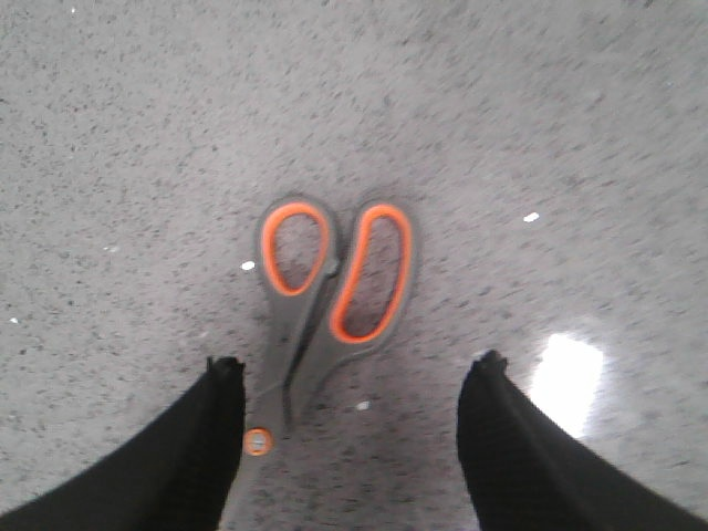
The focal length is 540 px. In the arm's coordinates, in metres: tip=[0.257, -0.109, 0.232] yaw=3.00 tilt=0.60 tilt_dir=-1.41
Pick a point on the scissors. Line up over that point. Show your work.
Scissors: pixel (299, 364)
Going straight down, the gripper lands at: (402, 379)
Gap right in the picture ≈ -0.045 m
Gap up in the picture ≈ 0.006 m
Picture right, in the arm's axes = (cos(yaw), sin(yaw)) = (cos(3.00), sin(3.00)) = (-0.990, 0.141)
Picture up, in the arm's axes = (-sin(yaw), cos(yaw)) = (-0.141, -0.990)
Move = gap right * picture right + gap up * picture up = -0.045 * (-0.990, 0.141) + 0.006 * (-0.141, -0.990) = (0.044, -0.012) m
Target = tip + move = (0.257, -0.109) + (0.044, -0.012) = (0.301, -0.121) m
Length of the move = sqrt(0.044^2 + (-0.012)^2) = 0.046 m
Already lined up (within 0.02 m)? 0.046 >= 0.02, so no
